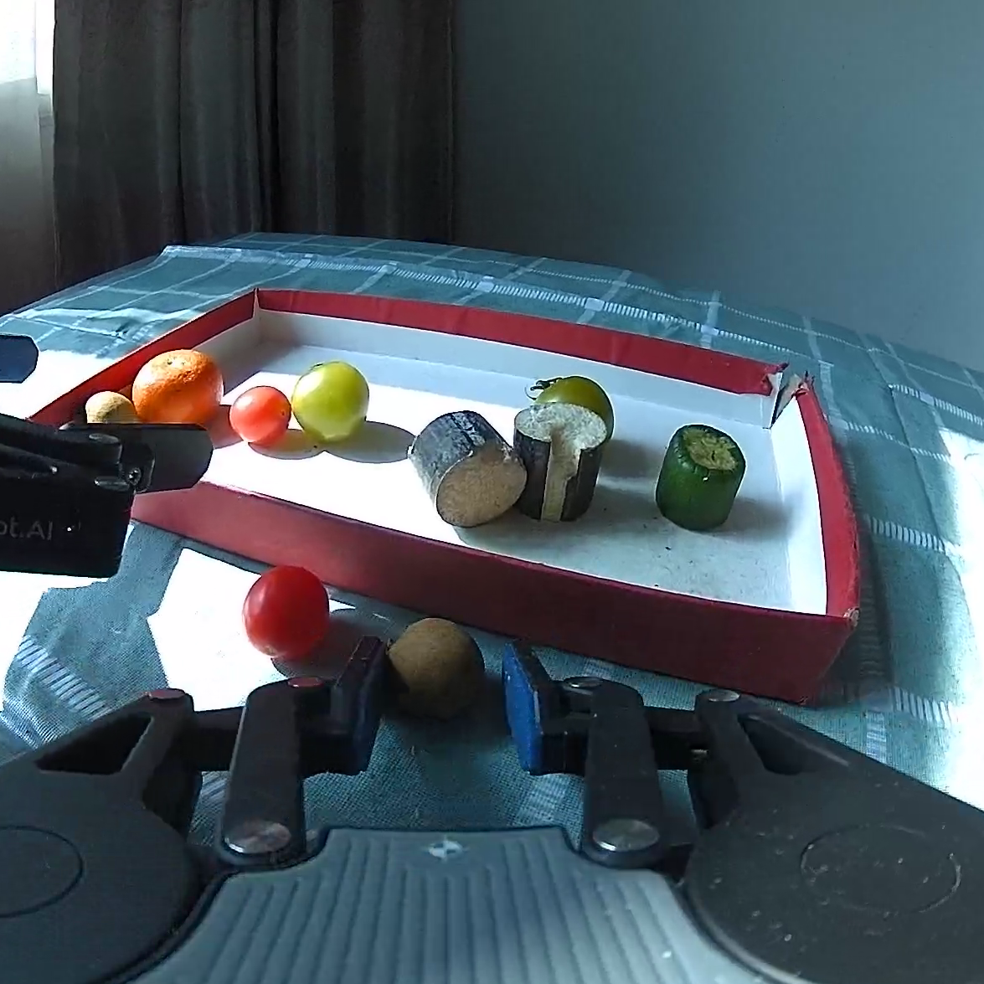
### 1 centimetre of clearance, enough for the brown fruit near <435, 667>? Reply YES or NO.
NO

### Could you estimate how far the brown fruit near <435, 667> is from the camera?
about 13.7 centimetres

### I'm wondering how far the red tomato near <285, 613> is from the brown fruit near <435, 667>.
about 5.3 centimetres

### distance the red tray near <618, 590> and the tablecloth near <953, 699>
about 13.5 centimetres

